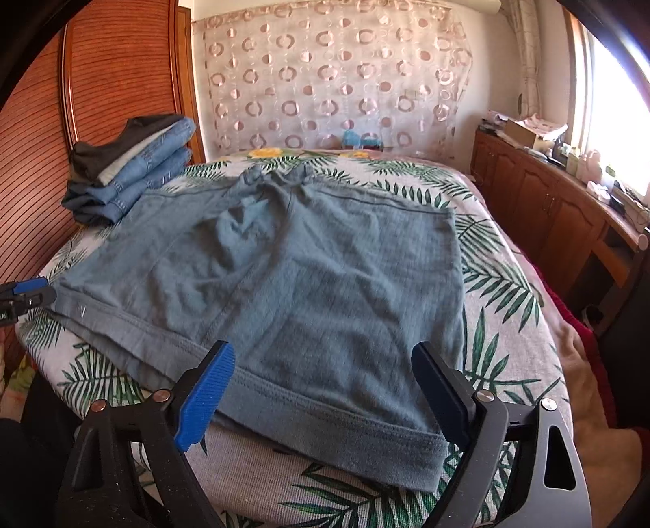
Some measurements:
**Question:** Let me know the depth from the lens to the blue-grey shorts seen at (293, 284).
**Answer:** 16.8 centimeters.

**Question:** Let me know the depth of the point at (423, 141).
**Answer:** 165.7 centimeters.

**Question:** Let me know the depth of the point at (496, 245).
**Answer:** 20.1 centimeters.

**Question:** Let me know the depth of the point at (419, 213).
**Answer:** 24.5 centimeters.

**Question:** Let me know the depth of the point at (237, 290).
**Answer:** 16.5 centimeters.

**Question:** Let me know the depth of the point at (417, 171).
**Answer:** 35.1 centimeters.

